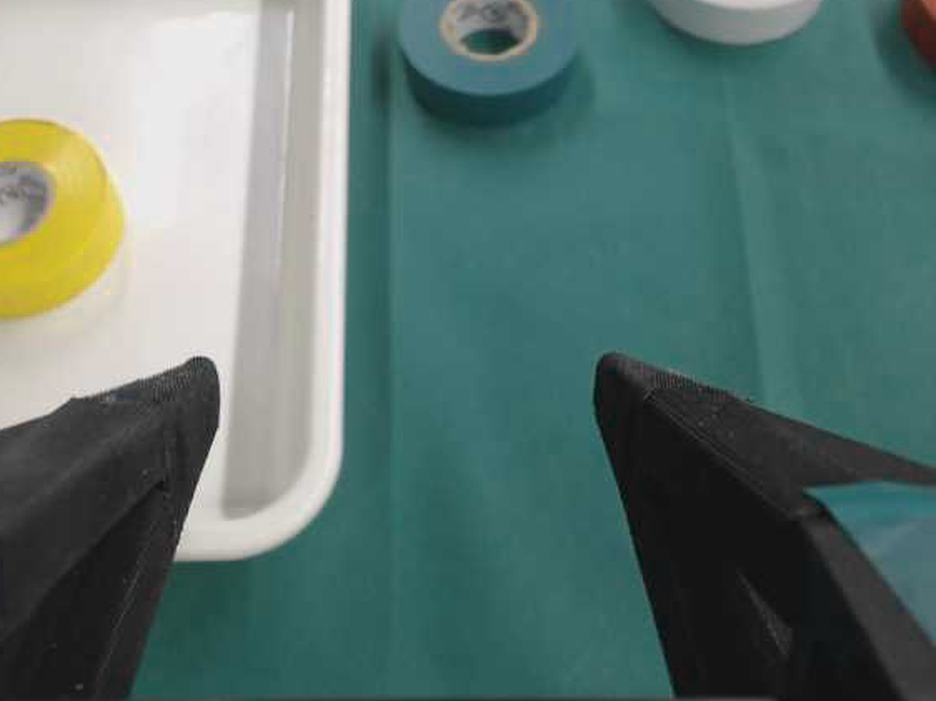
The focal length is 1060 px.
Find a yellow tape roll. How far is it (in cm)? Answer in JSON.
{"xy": [12, 213], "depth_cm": 38.6}
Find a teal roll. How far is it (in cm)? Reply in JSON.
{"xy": [487, 30], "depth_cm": 42.4}
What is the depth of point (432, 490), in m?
0.34
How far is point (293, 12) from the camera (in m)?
0.44
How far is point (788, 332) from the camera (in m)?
0.36
